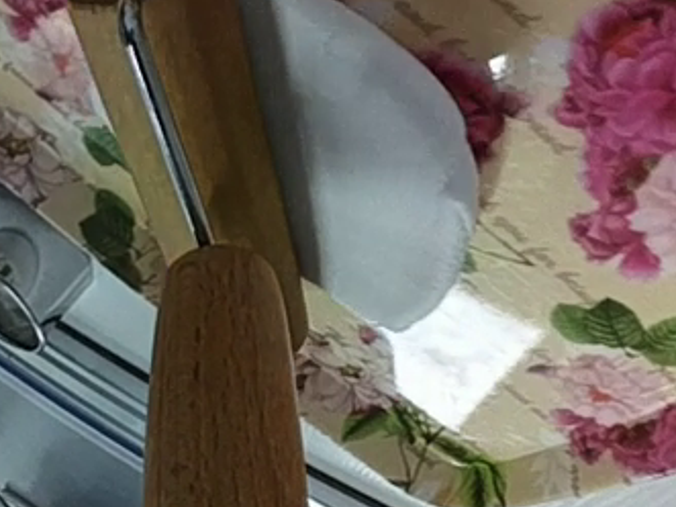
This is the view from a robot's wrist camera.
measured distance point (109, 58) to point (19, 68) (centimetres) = 9.4
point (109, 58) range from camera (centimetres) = 11.3
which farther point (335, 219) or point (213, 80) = point (335, 219)
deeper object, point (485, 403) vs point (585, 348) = point (485, 403)
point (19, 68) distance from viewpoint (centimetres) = 18.7
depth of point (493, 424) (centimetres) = 21.7
